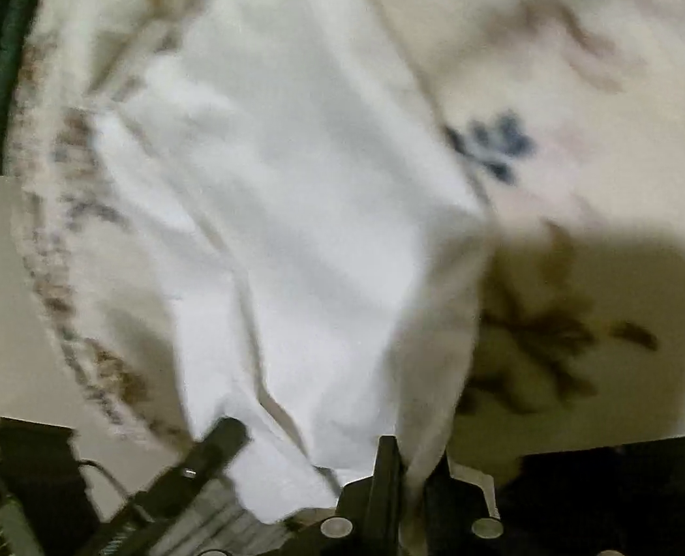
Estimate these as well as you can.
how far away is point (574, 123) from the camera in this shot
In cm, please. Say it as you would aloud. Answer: Ten centimetres.
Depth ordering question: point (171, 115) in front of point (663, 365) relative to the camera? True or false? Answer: False.
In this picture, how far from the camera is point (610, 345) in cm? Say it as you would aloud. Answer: Twelve centimetres.
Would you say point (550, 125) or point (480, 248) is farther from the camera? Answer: Point (480, 248).
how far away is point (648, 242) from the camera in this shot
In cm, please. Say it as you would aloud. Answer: Ten centimetres.
